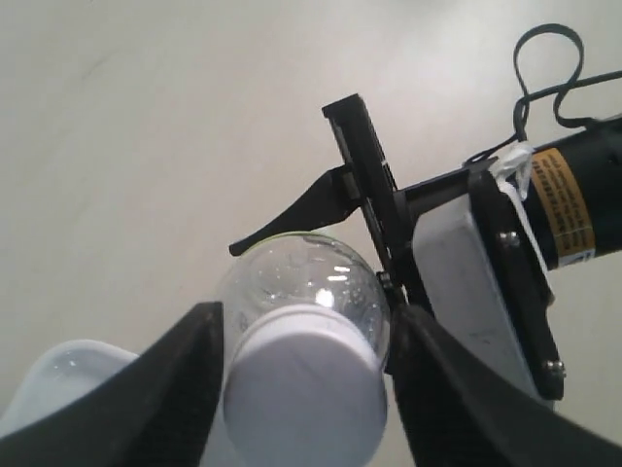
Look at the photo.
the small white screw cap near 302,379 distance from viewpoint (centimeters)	11
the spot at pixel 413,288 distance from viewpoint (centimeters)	20
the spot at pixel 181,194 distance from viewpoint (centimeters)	35
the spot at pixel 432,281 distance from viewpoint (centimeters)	16
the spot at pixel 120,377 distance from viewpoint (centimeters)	8
